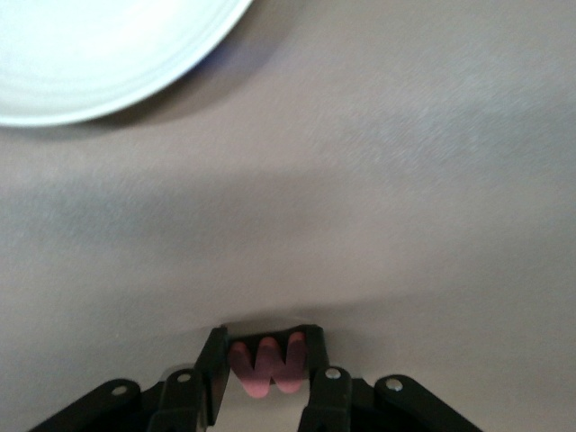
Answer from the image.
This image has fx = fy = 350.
Find the depth of the small pink letter at pixel 265,367. [centimeters] Tell me briefly. Answer: 15.2 cm or so.
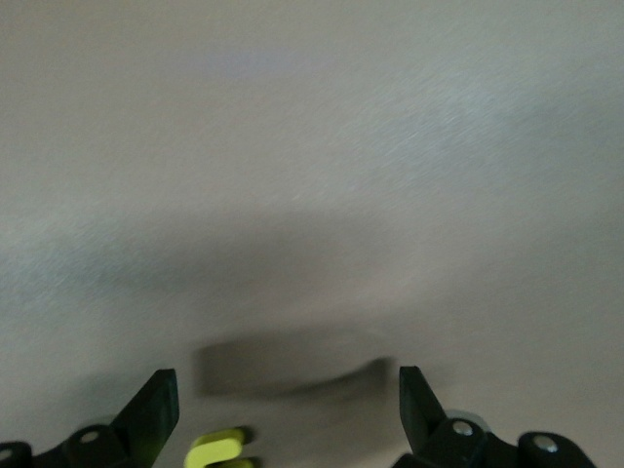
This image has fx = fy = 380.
Find the depth of pixel 410,365. [centimeters] Tell me briefly. Answer: 16.0 cm or so.
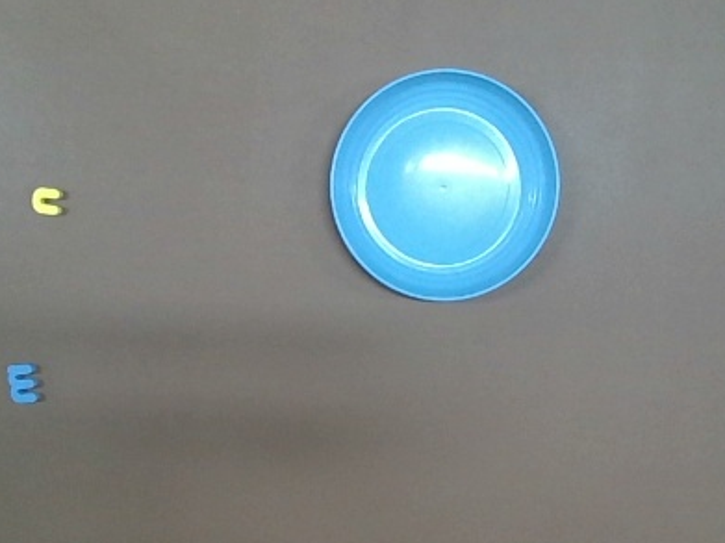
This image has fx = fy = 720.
Find the depth of pixel 466,414. [centimeters] Tell me briefly. Answer: 65.9 cm or so.
